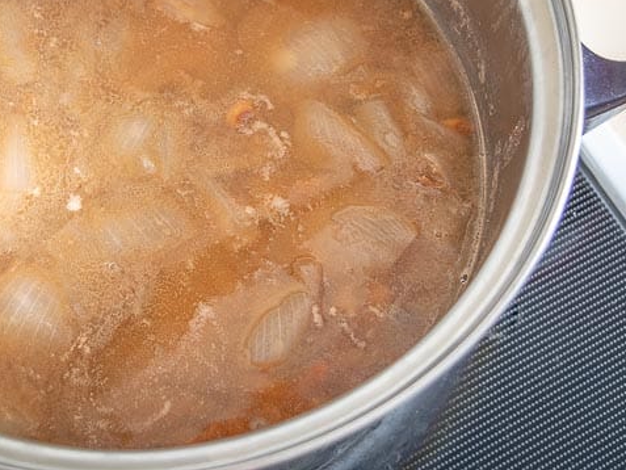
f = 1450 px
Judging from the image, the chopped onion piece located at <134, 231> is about 0.037 metres long.
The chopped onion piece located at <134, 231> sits 0.470 metres from the camera.
